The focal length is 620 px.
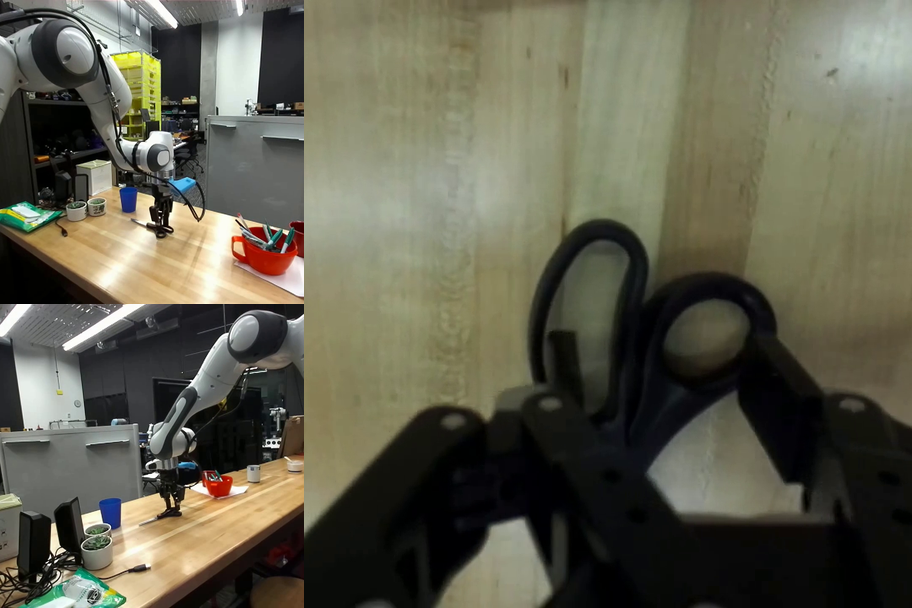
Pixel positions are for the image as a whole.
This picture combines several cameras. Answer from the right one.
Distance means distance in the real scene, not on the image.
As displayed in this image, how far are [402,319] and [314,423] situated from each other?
45mm

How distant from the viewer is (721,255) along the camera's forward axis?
18.4cm

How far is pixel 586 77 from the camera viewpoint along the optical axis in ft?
0.543

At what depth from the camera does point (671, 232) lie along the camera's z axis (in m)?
0.180

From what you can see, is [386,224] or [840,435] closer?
[840,435]

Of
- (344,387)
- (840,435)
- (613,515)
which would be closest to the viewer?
(613,515)

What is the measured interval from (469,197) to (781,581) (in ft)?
0.410

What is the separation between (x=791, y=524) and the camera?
0.097m

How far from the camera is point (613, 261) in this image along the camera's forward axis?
181mm

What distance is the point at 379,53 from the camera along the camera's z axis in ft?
0.515

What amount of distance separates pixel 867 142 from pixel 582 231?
8.3 cm

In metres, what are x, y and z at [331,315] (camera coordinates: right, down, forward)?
(-0.081, 0.003, 0.175)

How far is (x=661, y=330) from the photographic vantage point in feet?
0.594

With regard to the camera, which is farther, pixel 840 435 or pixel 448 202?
pixel 448 202

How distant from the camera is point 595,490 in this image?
91 millimetres

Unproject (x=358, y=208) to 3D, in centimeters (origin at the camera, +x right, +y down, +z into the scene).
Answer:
(-7.0, -2.7, 16.8)

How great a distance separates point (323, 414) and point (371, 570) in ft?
0.391
